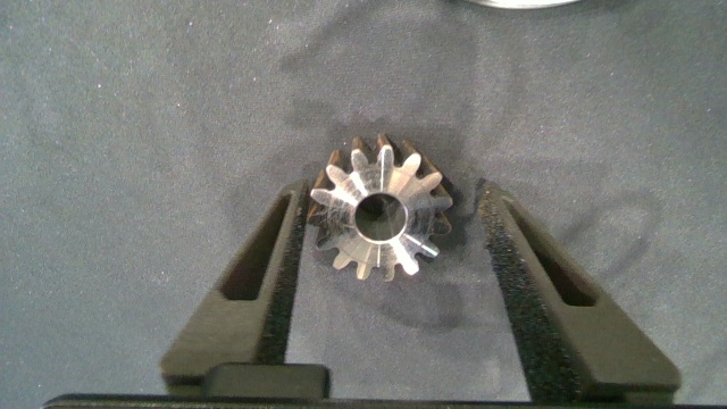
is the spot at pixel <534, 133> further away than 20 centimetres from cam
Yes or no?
no
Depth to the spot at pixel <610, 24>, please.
approx. 11.3 centimetres
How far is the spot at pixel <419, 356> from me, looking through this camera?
approx. 15.3 centimetres
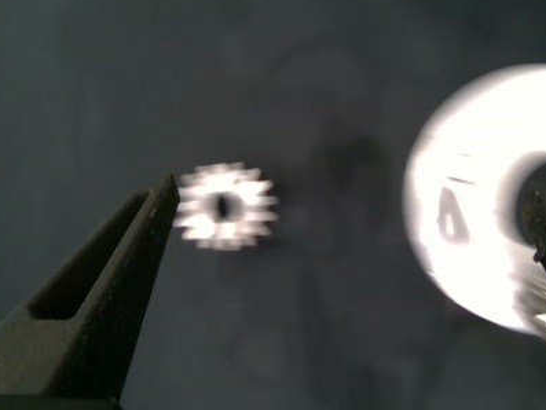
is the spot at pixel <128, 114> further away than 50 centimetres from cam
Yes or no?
no
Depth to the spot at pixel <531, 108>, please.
approx. 21.3 centimetres
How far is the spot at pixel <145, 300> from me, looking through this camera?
approx. 10.6 centimetres
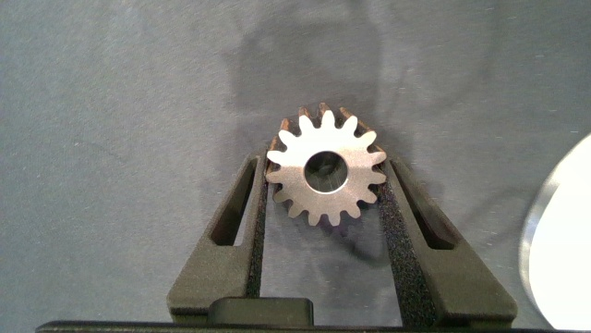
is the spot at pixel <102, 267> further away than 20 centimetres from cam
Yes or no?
no
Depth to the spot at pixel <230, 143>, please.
approx. 12.9 centimetres
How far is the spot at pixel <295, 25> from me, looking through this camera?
approx. 11.5 centimetres
